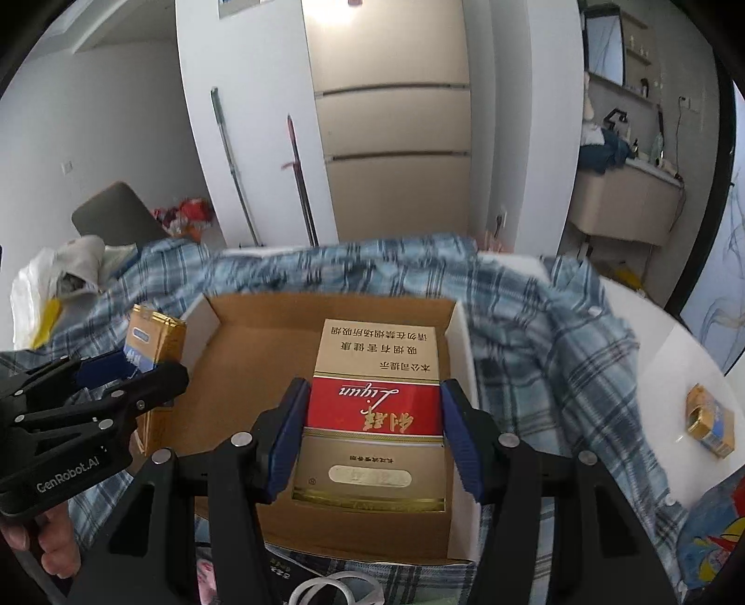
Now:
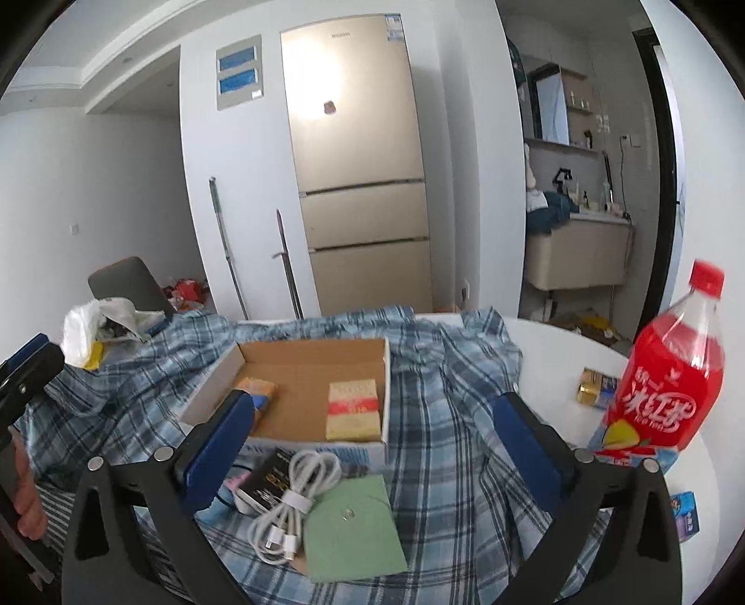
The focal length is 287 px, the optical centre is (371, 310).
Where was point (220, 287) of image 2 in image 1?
[225, 203]
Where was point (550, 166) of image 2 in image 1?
[603, 104]
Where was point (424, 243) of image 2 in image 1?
[464, 159]
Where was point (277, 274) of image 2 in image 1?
[288, 187]
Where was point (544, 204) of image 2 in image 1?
[599, 140]
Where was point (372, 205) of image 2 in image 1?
[404, 109]
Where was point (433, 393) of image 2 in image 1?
[533, 413]
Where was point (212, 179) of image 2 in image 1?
[214, 90]
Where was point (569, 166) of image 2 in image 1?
[626, 109]
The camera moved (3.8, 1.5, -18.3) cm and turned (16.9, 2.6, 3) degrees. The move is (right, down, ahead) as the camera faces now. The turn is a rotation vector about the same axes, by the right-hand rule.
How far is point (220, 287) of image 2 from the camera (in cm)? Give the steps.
Same point in image 1: (225, 203)
Lens distortion: too large to triangulate
Depth ~ 183.6 cm
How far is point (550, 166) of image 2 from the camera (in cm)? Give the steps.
Same point in image 1: (603, 104)
Lens distortion: too large to triangulate
Depth ~ 141.1 cm
